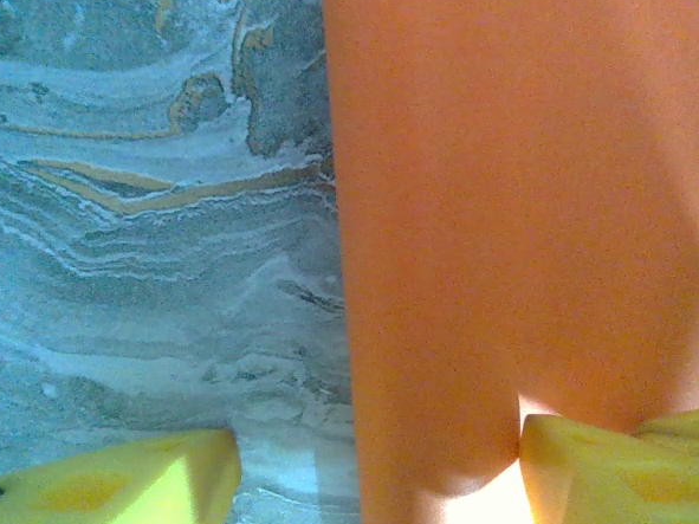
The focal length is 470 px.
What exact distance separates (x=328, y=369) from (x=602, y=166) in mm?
60

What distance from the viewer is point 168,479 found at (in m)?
0.070

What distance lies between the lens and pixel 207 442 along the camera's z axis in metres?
0.084

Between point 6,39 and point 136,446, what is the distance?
2.53 inches

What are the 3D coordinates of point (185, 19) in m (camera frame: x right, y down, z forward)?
(-0.024, -0.035, 0.068)

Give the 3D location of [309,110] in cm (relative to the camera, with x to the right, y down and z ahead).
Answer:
(-0.6, -2.4, 7.3)

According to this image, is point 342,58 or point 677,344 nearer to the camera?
point 342,58

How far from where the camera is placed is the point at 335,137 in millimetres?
73

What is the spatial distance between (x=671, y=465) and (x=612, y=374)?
0.92 inches

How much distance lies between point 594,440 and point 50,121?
100 millimetres

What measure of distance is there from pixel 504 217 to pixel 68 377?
0.081 m

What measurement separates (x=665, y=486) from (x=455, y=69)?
0.070 meters

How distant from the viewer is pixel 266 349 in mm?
85

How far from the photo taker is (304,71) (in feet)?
0.233

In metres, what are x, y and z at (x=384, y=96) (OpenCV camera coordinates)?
(0.005, -0.025, 0.069)

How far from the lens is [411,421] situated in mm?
85

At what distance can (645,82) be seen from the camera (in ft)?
0.242

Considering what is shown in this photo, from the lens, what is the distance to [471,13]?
6.8 cm

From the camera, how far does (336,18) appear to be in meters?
0.067
